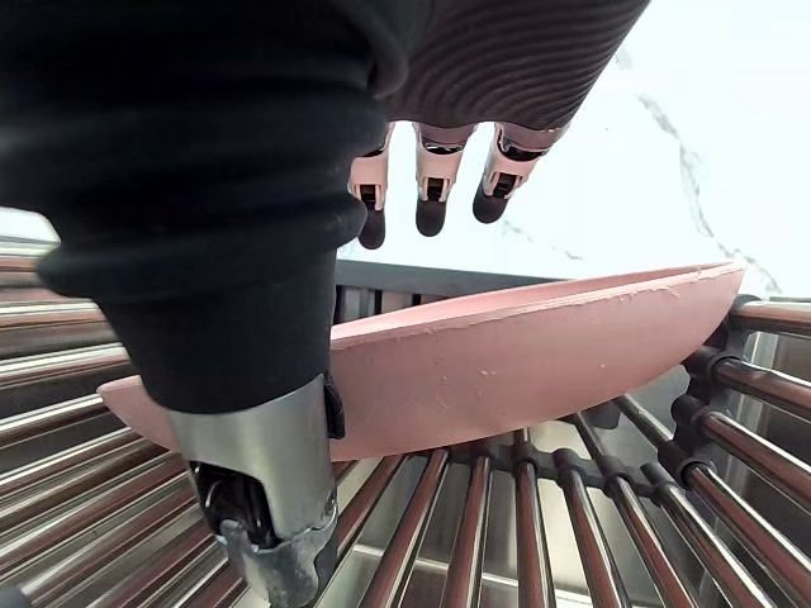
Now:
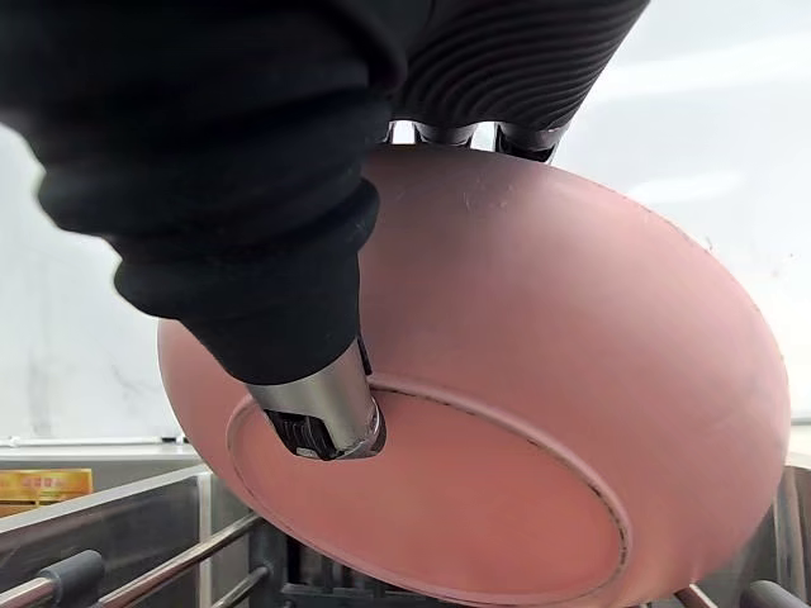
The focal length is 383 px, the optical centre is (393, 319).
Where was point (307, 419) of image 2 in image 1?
on the gripper
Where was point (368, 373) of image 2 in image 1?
on the gripper
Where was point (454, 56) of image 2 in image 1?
on the gripper
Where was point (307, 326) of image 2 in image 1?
on the gripper
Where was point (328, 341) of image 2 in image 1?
on the gripper
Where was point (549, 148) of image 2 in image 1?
on the gripper
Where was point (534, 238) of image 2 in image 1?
out of view
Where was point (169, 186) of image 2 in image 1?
on the gripper
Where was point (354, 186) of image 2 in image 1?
on the gripper
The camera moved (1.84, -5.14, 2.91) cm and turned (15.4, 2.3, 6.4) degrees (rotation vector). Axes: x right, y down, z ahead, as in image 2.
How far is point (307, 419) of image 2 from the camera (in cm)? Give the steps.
Same point in image 1: it moves with the camera, so can't triangulate
Estimated depth ≈ 7.6 cm
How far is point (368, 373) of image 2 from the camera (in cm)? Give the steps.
Same point in image 1: it moves with the camera, so can't triangulate
Estimated depth ≈ 8.2 cm
